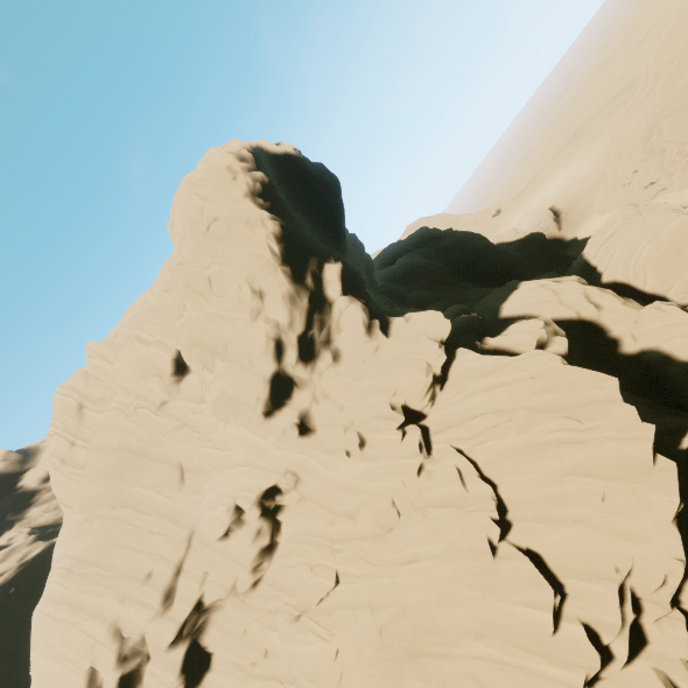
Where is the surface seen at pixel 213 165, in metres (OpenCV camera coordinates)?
(-8.41, -11.53, 24.14)

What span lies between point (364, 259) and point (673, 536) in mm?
30714

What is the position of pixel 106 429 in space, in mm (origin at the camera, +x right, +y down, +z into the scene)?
(-19153, 6908, 29756)

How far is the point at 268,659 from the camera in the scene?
73.0ft

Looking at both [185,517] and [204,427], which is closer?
[185,517]

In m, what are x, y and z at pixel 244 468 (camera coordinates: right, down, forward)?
(-6.02, 7.47, 22.26)

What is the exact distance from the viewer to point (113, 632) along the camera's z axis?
21.9 metres

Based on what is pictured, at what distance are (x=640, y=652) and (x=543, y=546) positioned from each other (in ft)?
12.7

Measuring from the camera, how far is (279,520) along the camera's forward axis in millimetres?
22743

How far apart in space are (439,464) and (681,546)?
8.82m

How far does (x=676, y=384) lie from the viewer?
21.4 m

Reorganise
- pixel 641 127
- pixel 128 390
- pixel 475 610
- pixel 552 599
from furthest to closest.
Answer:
pixel 641 127 → pixel 128 390 → pixel 475 610 → pixel 552 599

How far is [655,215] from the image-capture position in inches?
1314

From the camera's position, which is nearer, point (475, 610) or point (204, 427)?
point (475, 610)

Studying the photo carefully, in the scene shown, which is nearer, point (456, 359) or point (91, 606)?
point (456, 359)

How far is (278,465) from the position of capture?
21.3 metres

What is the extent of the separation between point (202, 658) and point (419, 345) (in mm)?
24005

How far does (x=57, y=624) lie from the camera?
23.0 metres

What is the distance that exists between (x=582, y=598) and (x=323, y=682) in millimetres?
13219

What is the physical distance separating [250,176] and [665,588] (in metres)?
27.6

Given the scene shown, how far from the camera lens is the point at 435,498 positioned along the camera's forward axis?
56.8 feet

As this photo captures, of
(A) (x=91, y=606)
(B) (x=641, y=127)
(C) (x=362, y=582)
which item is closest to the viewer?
(C) (x=362, y=582)

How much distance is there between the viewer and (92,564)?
24.0 meters
